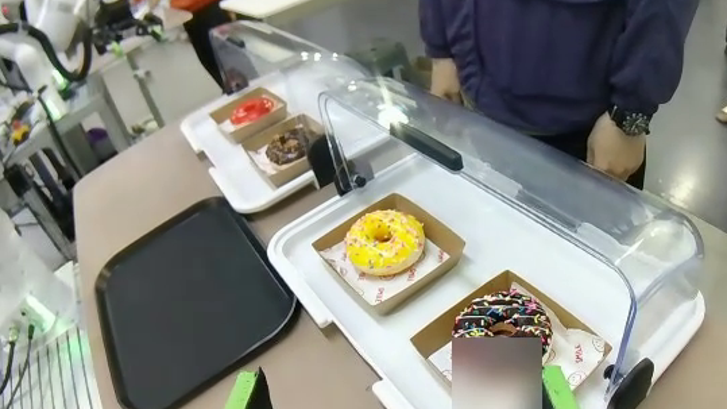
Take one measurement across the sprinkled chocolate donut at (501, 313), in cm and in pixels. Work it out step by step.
Physical span ≈ 8.2 cm
Edges: (466, 308), (550, 325)
Span in pixels = √((550 − 466)² + (325 − 308)²) = 86 px
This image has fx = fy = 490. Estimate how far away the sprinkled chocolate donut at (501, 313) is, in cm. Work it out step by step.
Distance from the camera = focal length × physical span ÷ span in pixels = 490 × 8.2 ÷ 86 = 46.7 cm
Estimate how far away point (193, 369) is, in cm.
50.3
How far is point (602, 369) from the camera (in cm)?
40.4
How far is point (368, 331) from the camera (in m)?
0.506
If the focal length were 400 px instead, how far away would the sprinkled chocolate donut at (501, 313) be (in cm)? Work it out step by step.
Distance from the camera = focal length × physical span ÷ span in pixels = 400 × 8.2 ÷ 86 = 38.1 cm
